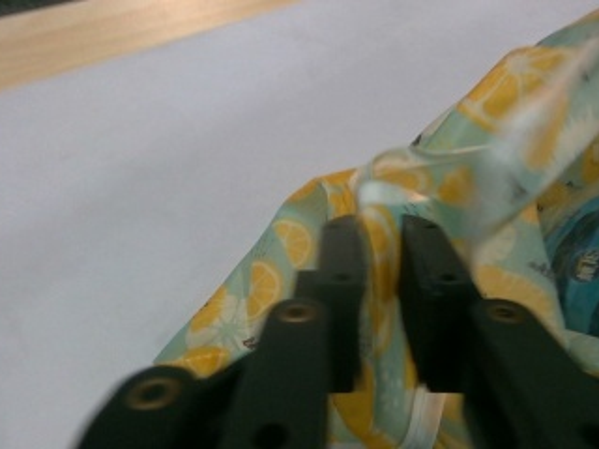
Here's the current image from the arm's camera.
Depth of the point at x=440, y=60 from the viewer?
33.0 centimeters
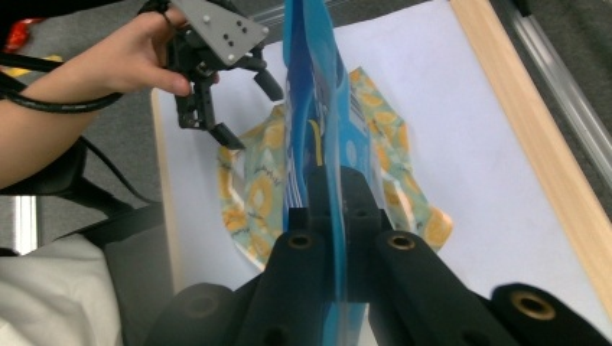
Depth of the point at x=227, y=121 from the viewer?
49.1 centimeters
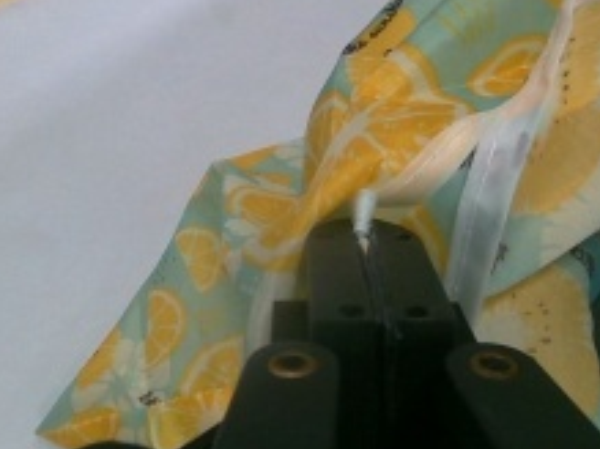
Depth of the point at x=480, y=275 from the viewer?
11.2 centimeters
